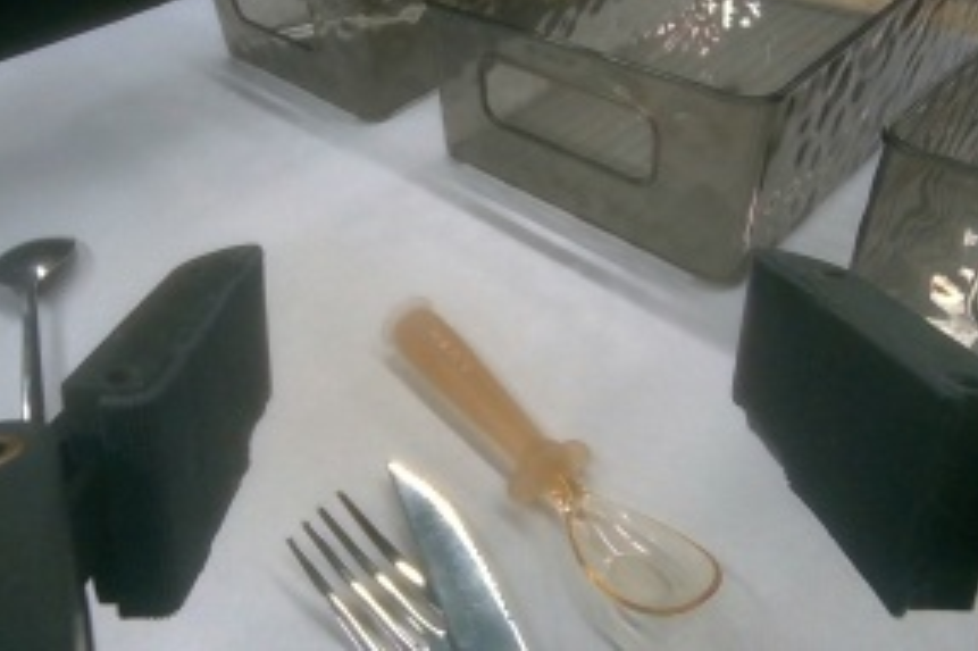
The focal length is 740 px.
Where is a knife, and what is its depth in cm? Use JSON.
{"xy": [482, 608], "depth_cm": 18.2}
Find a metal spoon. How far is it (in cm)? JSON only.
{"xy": [32, 260], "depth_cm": 31.8}
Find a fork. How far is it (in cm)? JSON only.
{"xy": [379, 598], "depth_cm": 19.0}
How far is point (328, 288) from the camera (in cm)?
28.8
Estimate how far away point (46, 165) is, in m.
0.384
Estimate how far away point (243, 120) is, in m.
0.400
